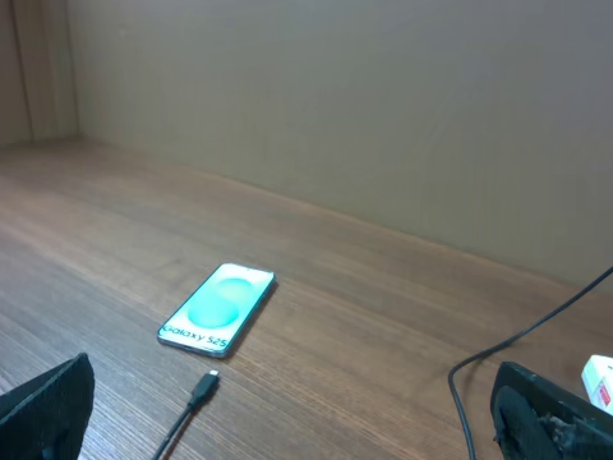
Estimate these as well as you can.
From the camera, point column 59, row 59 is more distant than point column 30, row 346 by 553 millimeters.
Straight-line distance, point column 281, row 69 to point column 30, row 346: 520 millimeters.
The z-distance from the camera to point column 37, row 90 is 876 millimeters.
